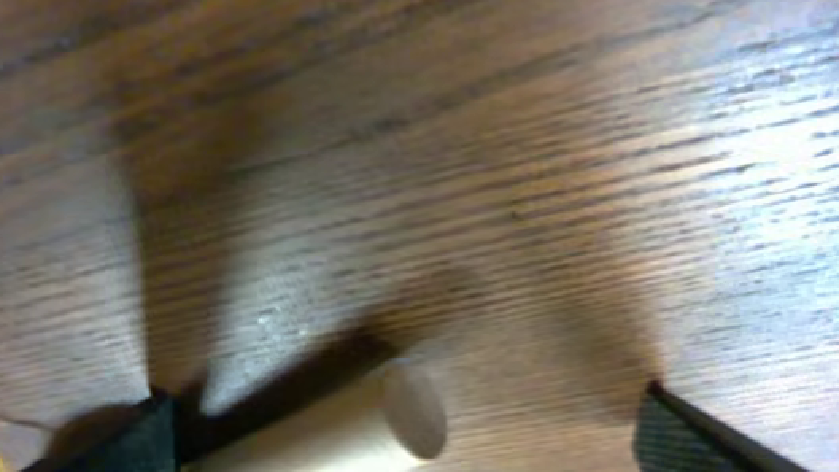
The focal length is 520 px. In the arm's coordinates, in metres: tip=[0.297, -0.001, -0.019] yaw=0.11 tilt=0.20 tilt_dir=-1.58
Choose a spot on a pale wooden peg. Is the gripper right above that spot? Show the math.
Pale wooden peg: at (318, 442)
Spot straight below the gripper: (406, 420)
Offset right in the image: about -0.012 m
Offset up in the image: about 0.015 m, after correcting for the viewing angle (in raw pixels, the point is below the landing spot)
Image right, in the arm's axes = (cos(yaw), sin(yaw)) = (cos(0.11), sin(0.11)) = (0.994, 0.110)
Image up, in the arm's axes = (-sin(yaw), cos(yaw)) = (-0.110, 0.994)
Move = offset right * image right + offset up * image up = -0.012 * (0.994, 0.110) + 0.015 * (-0.110, 0.994) = (-0.014, 0.014) m
New position = tip + move = (0.297, -0.001) + (-0.014, 0.014) = (0.283, 0.013) m
Distance to move = sqrt((-0.014)^2 + 0.014^2) = 0.01980 m
Lined up (within 0.02 m)? 0.01980 < 0.02, so yes
